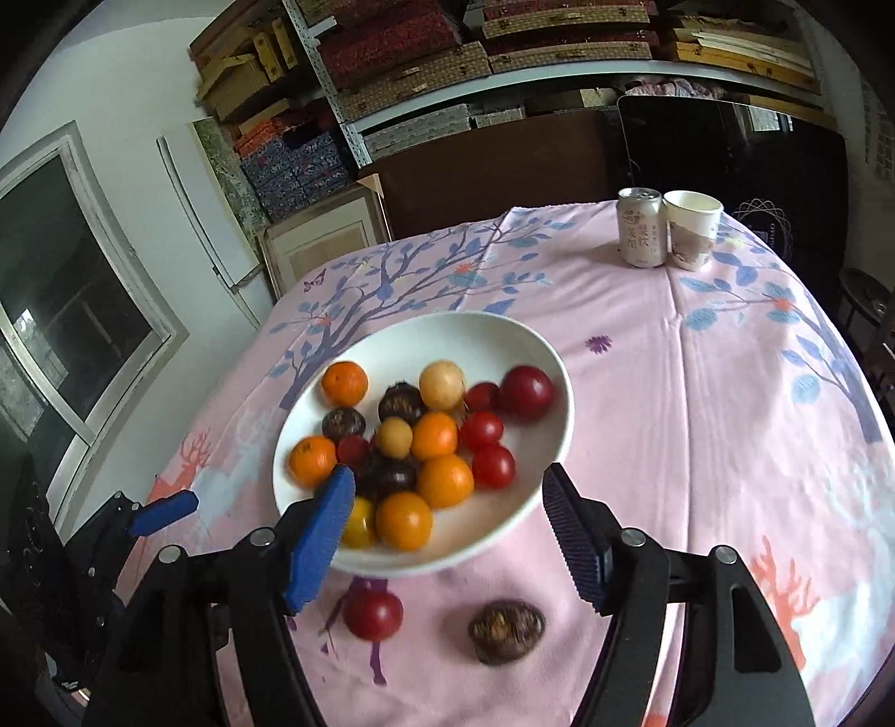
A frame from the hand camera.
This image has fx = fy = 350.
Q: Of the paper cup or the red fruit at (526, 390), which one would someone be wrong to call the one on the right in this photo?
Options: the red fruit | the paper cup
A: the red fruit
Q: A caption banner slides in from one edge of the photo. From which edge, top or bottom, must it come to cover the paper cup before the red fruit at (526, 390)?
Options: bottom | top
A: top
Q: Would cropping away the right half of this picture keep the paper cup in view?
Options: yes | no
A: no
